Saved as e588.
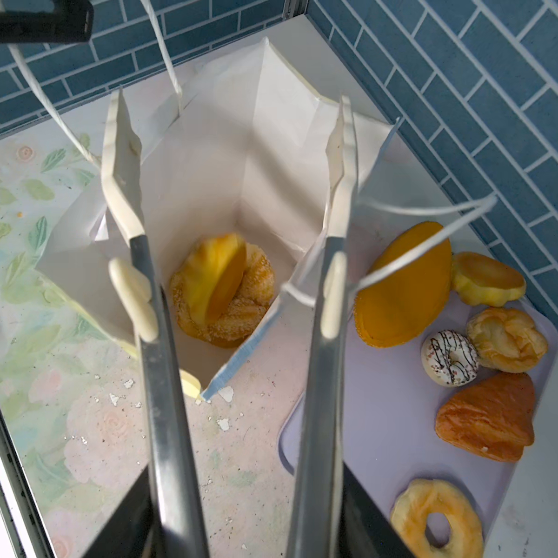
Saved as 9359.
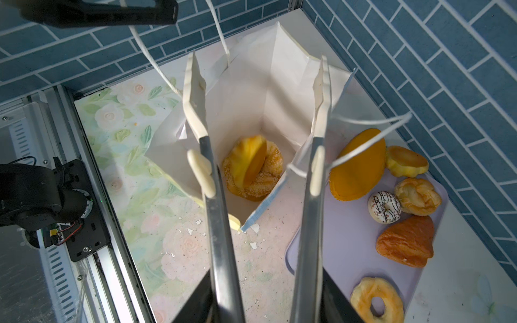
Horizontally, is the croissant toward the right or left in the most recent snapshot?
Right

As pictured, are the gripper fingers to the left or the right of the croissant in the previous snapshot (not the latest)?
Left

